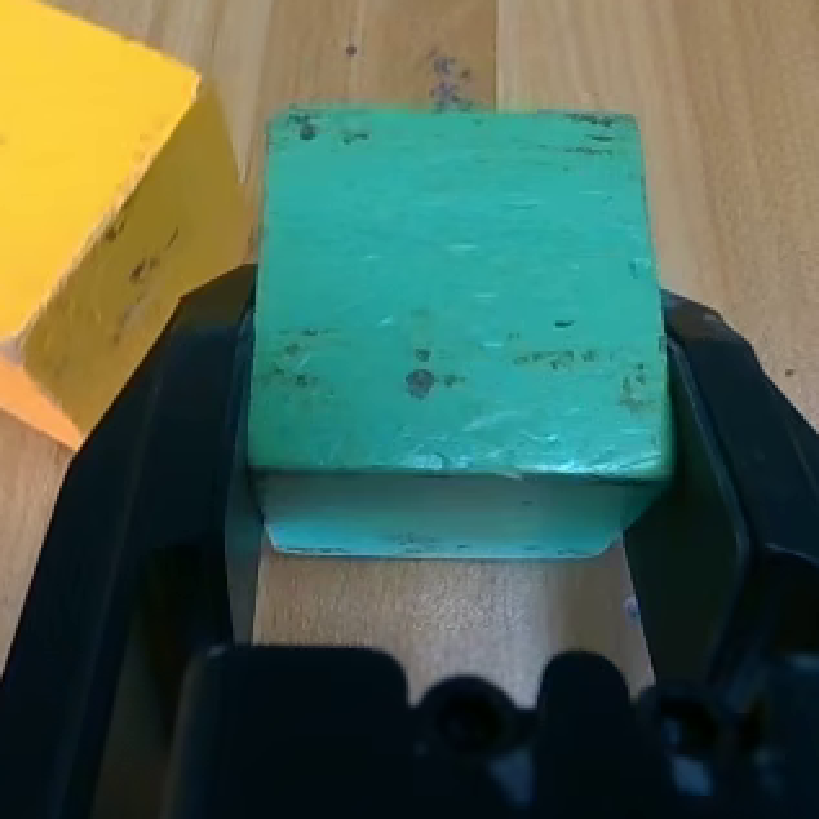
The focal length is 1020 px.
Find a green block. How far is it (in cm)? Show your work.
Position in the image: (461, 399)
Opposite edges: (256, 329), (661, 338)
Span in the image = √((661 − 256)² + (338 − 329)²) = 405 px
Real span ≈ 4.1 cm
Distance = focal length × real span ÷ span in the image = 1020 × 4.1 ÷ 405 = 10.3 cm
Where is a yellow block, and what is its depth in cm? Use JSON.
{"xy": [14, 192], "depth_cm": 11.2}
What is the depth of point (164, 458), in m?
0.086
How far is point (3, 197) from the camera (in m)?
0.112
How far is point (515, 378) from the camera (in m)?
0.101
